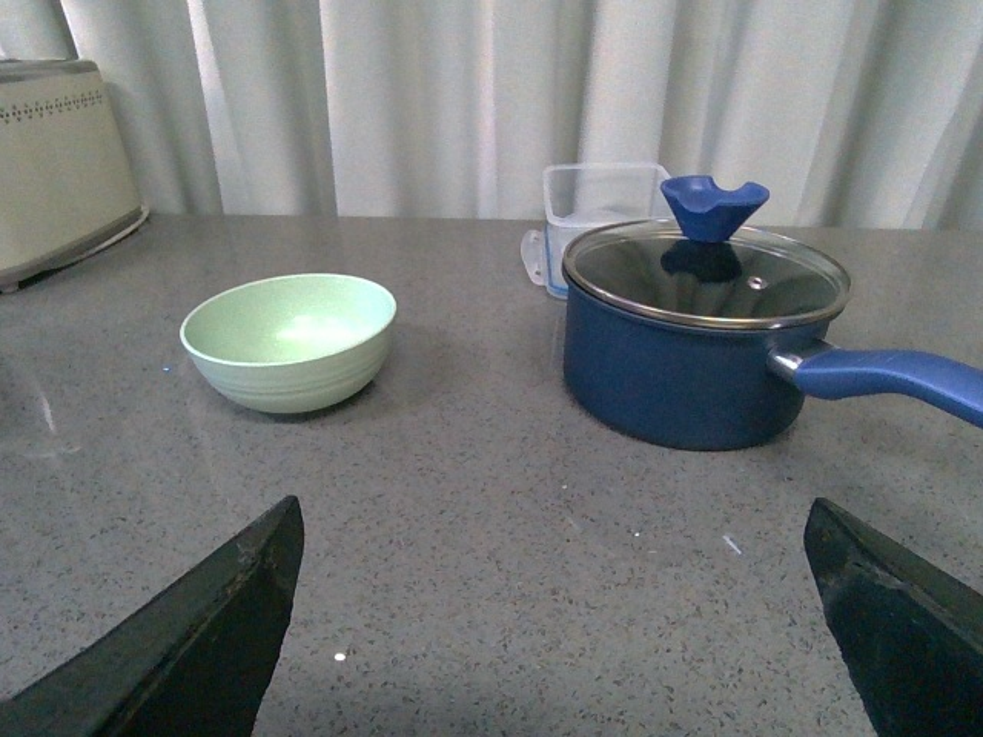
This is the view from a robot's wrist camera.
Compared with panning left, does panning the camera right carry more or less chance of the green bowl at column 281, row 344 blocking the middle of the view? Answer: Less
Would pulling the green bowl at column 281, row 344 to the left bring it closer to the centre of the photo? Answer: No
